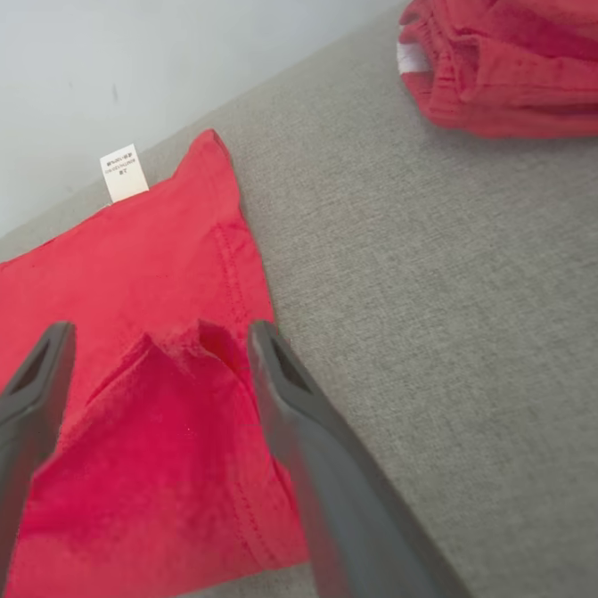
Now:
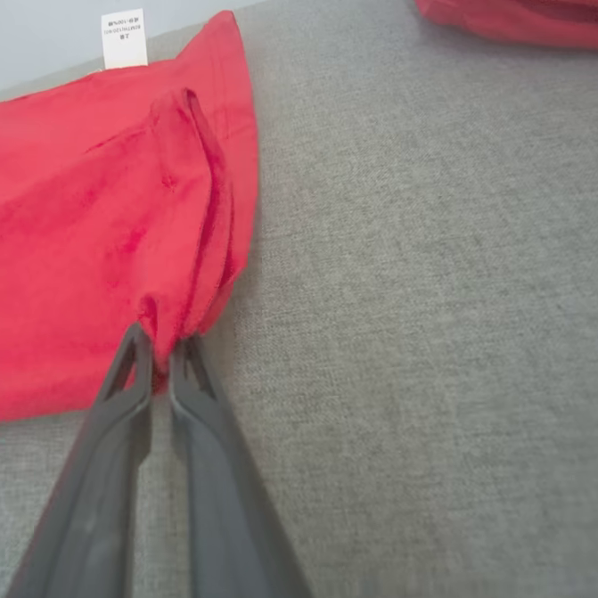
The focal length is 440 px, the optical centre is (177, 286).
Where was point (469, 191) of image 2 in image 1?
[515, 344]
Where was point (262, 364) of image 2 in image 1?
hidden
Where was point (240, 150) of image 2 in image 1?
[265, 313]
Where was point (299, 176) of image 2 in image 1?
[330, 336]
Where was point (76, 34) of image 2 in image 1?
[83, 141]
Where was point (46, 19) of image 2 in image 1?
[54, 135]
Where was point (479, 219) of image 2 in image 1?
[534, 381]
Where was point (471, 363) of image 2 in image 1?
[554, 572]
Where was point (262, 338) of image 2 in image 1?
hidden
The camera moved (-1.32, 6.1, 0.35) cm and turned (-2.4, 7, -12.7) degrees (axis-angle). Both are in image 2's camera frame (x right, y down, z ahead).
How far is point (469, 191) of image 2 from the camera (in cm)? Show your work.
Match in image 1: (515, 344)
Lens distortion: small
Without the rotation = (515, 344) rotated by (2.4, -7, 12.7) degrees = (418, 383)
Shift in y = 383 − 191 = 192 px
Pixels from centre = 383 − 286 = 97 px
Depth = (focal length × move down − pixels from centre × move ahead) ÷ shift = (440 × 6.1 − 97 × 0.35) ÷ 192 = (2684 − 33.95) ÷ 192 = 2650.05 ÷ 192 = 13.8 cm
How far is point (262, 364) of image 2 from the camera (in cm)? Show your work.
Match in image 1: hidden, so can't triangulate
Depth by eye ≈ 12.2 cm
